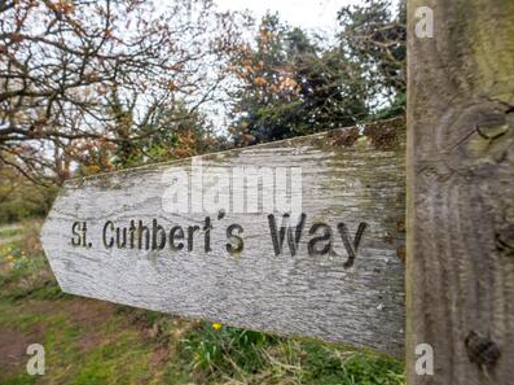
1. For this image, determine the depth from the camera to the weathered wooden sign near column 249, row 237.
Roughly 19.0 in.
